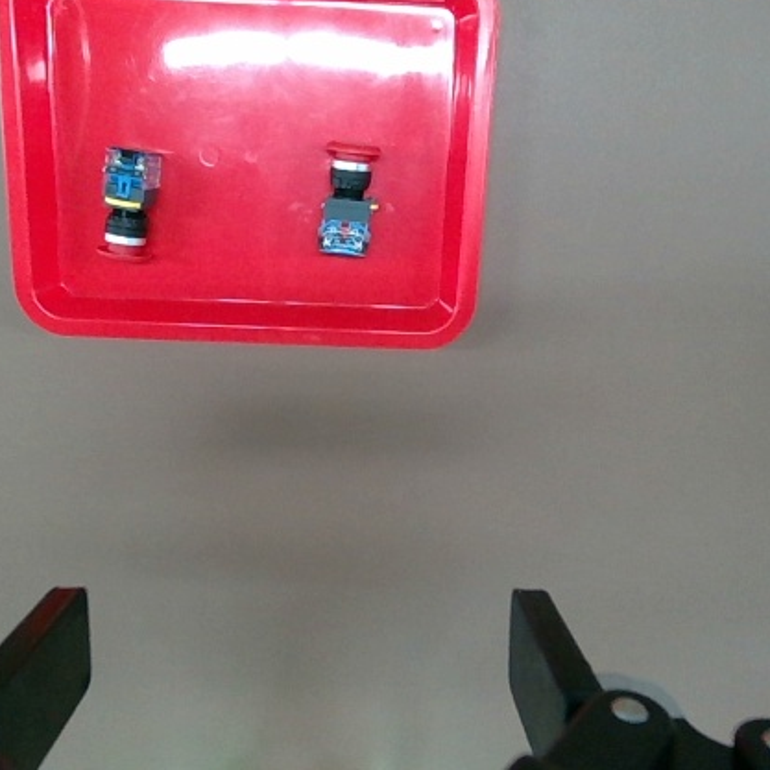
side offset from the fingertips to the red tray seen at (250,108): Left by 6 cm.
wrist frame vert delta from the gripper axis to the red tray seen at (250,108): Up by 19 cm.
